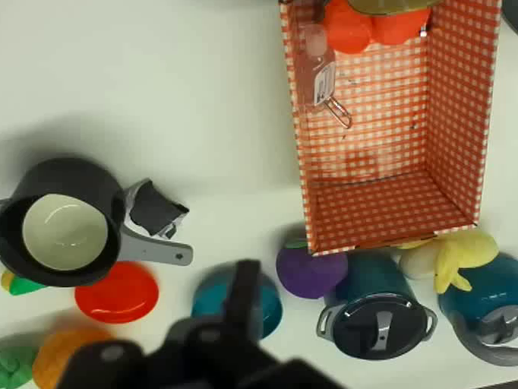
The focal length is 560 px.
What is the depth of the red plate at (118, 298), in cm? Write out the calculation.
Real size ≈ 9.2 cm
Opposite edges: (88, 315), (152, 276)
Apparent size = sqrt((152 - 88)^2 + (315 - 276)^2) = 75 px
Depth = focal length * real size / apparent size = 560 * 9.2 / 75 = 68.7 cm
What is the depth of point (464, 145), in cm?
55.0
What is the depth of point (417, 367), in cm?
85.8
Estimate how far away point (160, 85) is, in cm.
54.4
